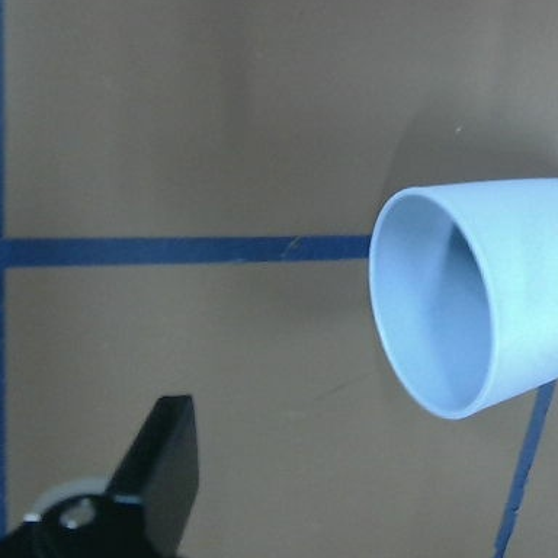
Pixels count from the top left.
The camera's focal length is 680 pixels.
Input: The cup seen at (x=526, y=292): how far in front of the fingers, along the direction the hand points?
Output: 47 millimeters
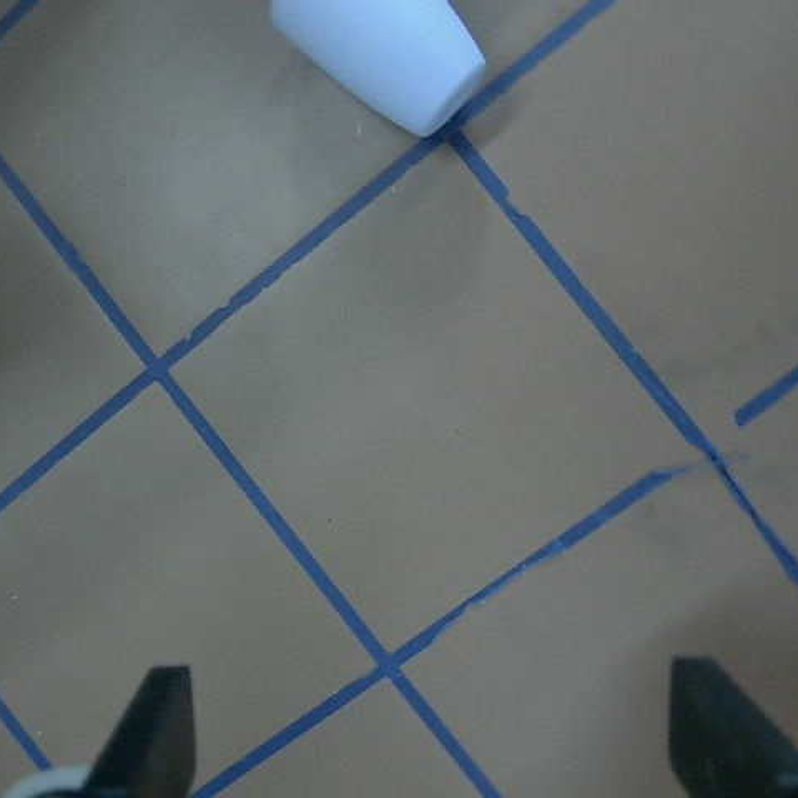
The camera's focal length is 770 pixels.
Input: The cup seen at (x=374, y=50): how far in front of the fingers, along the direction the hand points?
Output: 267 millimeters
